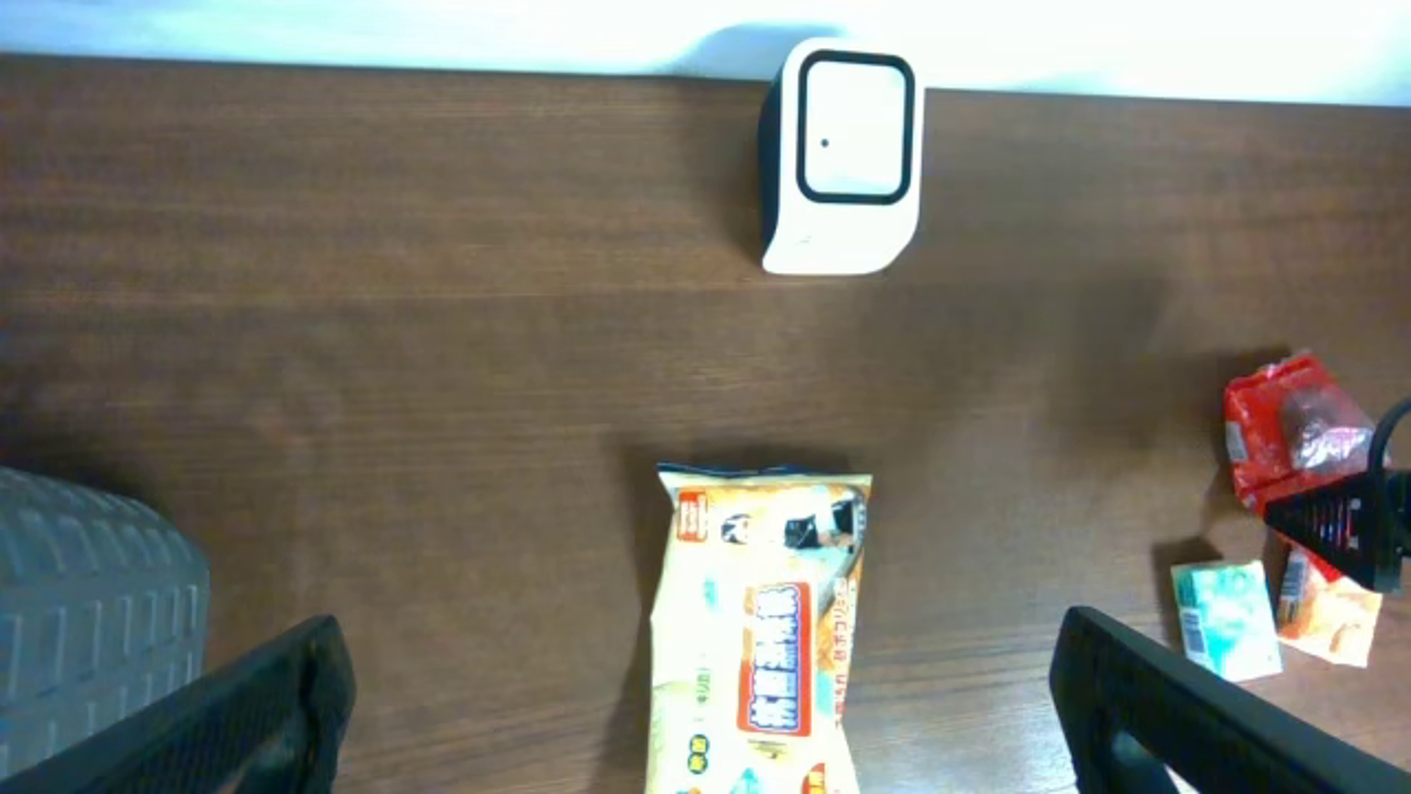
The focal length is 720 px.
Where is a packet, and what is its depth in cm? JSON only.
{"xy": [761, 572], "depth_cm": 41.8}
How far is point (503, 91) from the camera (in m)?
0.461
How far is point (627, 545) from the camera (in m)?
0.433
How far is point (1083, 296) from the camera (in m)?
0.530
